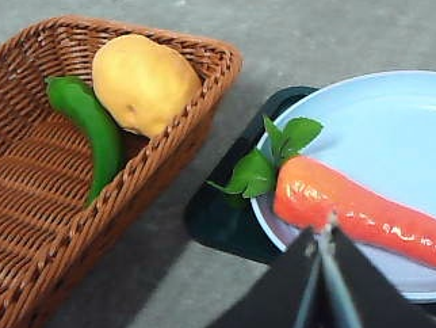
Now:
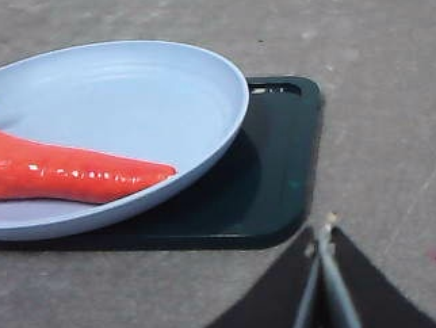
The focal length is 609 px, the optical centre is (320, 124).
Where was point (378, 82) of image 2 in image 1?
out of view
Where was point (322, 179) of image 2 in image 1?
out of view
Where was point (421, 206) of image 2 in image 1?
out of view
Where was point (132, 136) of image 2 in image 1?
out of view
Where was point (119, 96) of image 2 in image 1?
[429, 131]
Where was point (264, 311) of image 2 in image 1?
on the gripper
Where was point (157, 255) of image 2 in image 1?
out of view
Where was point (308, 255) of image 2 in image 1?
on the gripper
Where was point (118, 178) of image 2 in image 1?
out of view
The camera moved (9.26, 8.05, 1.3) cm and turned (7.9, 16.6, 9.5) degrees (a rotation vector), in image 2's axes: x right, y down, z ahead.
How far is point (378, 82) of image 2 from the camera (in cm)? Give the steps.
Same point in image 1: out of view, so can't triangulate
Estimated depth ~ 43.0 cm
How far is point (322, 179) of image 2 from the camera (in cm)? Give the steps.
Same point in image 1: out of view, so can't triangulate
Estimated depth ~ 34.1 cm
